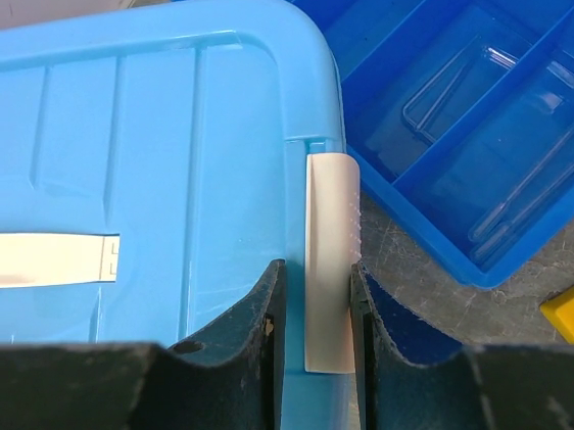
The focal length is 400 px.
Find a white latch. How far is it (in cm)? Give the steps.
Pixel: (35, 259)
Edge pixels: (59, 234), (59, 284)
Span in pixels = 284 - 234 = 50 px
True span ≈ 2.2 cm
Depth = focal length × true span / span in pixels = 400 × 2.2 / 50 = 17.6 cm
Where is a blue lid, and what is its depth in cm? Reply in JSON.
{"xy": [161, 125], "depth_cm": 17.4}
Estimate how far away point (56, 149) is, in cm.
18.3
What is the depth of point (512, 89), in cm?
31.6
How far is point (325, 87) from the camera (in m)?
0.159
